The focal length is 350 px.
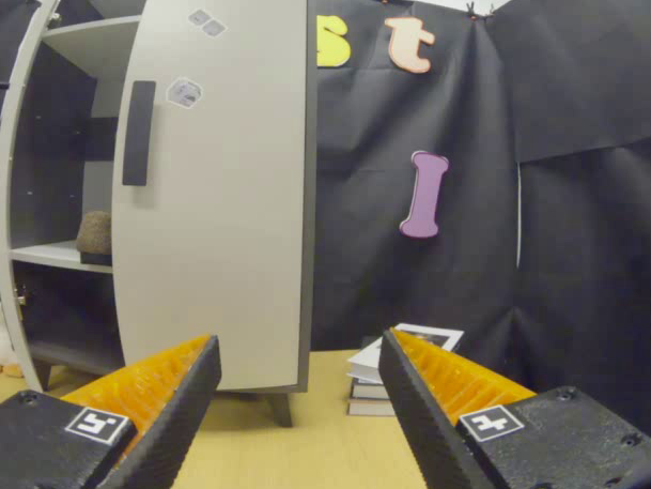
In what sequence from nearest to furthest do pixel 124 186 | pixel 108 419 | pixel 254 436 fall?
pixel 108 419 → pixel 124 186 → pixel 254 436

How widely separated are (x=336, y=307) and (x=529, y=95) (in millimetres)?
997

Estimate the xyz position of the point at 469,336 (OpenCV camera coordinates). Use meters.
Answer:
(0.500, 0.371, 1.074)

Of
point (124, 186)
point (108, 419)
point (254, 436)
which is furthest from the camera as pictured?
point (254, 436)

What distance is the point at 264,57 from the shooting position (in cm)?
40.4

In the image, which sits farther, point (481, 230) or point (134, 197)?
point (481, 230)

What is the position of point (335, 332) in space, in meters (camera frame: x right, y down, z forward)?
(0.034, 0.311, 1.037)

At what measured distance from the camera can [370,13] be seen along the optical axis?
0.915 m

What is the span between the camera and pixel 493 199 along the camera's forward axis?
3.323 ft

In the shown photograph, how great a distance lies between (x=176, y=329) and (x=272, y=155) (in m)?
0.295

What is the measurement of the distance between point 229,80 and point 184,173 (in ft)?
0.513

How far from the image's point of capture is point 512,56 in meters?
0.888

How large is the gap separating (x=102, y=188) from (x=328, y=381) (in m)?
0.729

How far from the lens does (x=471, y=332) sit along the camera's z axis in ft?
3.516

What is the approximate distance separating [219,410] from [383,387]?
31.1 centimetres

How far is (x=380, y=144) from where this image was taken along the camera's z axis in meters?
0.972

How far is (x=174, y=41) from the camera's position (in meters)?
0.359

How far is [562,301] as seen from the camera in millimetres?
861

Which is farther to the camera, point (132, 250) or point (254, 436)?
point (254, 436)

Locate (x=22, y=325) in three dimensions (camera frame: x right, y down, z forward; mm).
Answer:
(-509, 186, 399)

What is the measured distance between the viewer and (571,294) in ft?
2.729

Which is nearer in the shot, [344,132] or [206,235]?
[206,235]

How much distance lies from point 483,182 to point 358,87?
52.3cm
